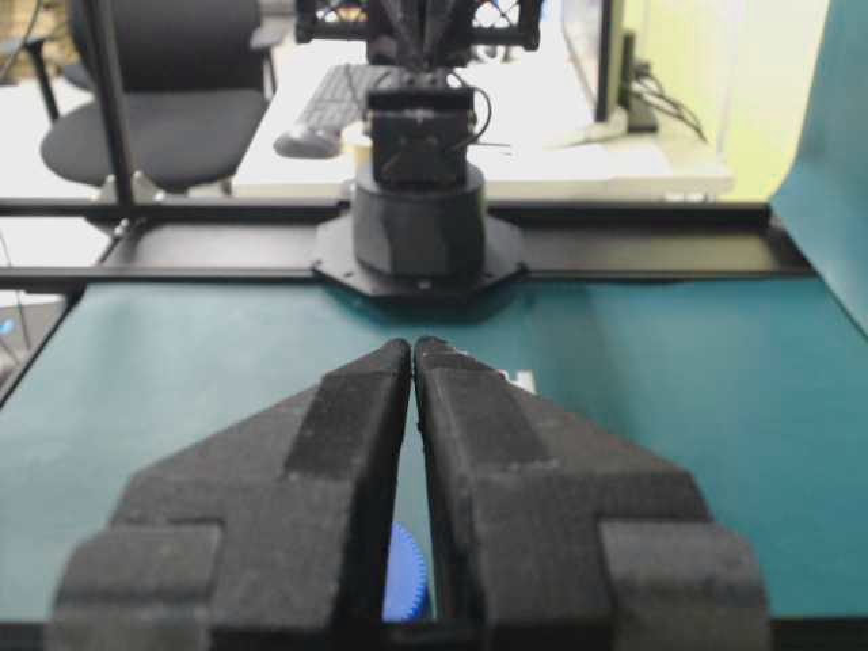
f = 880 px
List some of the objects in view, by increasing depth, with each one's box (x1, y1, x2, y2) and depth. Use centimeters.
computer mouse: [274, 123, 342, 159], 116.5 cm
computer monitor: [563, 0, 625, 122], 124.9 cm
computer keyboard: [298, 65, 395, 133], 135.7 cm
black office chair: [42, 0, 267, 193], 218.1 cm

